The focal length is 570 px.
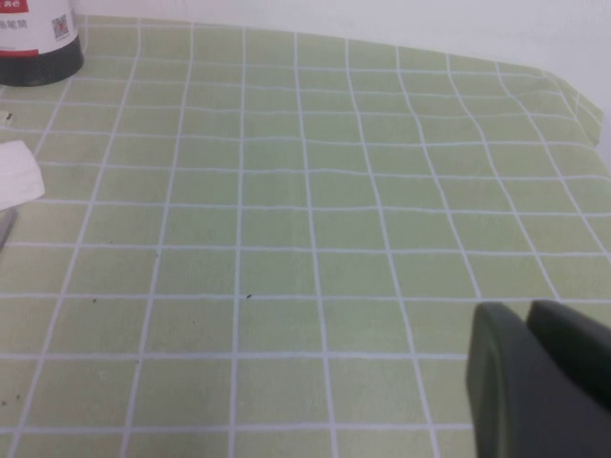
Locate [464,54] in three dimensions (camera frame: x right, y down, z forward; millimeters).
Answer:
(136, -147, 471)

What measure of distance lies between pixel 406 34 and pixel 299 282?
274 mm

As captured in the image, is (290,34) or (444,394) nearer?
(444,394)

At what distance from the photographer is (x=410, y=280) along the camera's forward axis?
28.6 cm

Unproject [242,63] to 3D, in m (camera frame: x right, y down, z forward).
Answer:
(-0.042, -0.130, 0.435)

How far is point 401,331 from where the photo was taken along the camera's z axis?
26.2 cm

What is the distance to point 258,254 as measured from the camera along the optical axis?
0.949ft

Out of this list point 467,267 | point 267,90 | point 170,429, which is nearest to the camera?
point 170,429

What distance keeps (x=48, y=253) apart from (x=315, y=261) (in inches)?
5.08

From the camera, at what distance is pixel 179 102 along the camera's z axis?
1.270 feet

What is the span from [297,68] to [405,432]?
0.298 m

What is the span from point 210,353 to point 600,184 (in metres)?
0.268

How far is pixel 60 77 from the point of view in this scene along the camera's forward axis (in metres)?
0.391

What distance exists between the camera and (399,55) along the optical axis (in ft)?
1.515

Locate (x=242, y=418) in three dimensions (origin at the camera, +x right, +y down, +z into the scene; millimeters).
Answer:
(-21, 71, 223)

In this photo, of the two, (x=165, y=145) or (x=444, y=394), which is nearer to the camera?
(x=444, y=394)

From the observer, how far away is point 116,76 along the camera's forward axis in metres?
0.403

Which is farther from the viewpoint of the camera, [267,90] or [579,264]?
[267,90]

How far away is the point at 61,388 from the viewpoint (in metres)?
0.225

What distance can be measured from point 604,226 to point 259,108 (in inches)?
8.90

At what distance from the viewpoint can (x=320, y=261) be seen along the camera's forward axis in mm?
290

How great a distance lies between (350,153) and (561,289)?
14.6cm

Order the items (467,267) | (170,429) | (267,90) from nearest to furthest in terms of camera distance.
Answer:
(170,429) → (467,267) → (267,90)
